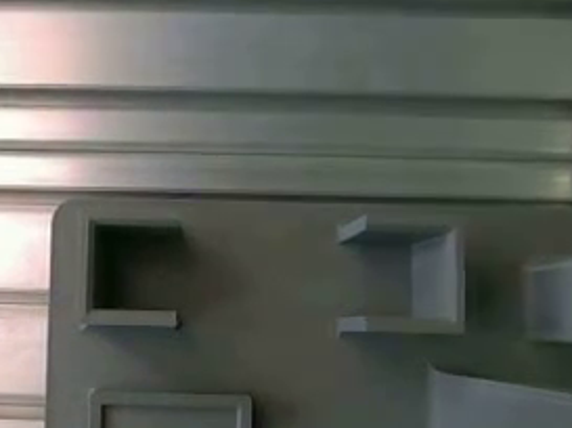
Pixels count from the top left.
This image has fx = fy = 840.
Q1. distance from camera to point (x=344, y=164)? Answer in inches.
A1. roughly 13.0 in

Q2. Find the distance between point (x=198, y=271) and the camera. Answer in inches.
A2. roughly 12.2 in

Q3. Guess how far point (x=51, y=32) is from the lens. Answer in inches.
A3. roughly 12.6 in

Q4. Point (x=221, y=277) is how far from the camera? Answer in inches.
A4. roughly 12.3 in

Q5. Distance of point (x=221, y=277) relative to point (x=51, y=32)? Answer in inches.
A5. roughly 4.6 in

